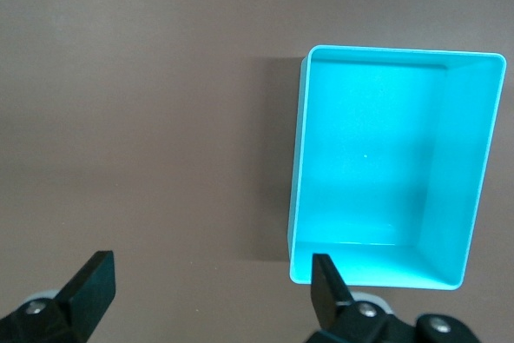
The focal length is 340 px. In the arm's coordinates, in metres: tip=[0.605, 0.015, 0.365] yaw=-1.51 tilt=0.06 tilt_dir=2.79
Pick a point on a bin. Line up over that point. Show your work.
Bin: at (299, 173)
Where the gripper would land: (234, 137)
Error right in the picture ≈ 0.083 m
Error up in the picture ≈ -0.030 m
Picture right, in the arm's axes = (cos(yaw), sin(yaw)) = (cos(-1.51), sin(-1.51)) = (0.061, -0.998)
Picture up, in the arm's axes = (-sin(yaw), cos(yaw)) = (0.998, 0.061)
Move = error right × picture right + error up × picture up = 0.083 × (0.061, -0.998) + (-0.030) × (0.998, 0.061) = (-0.025, -0.085) m
Target = tip + move = (0.605, 0.015) + (-0.025, -0.085) = (0.580, -0.070) m
Length of the move = √((-0.025)² + (-0.085)²) = 0.089 m
Already lined up (within 0.02 m)? 0.089 ≥ 0.02, so no
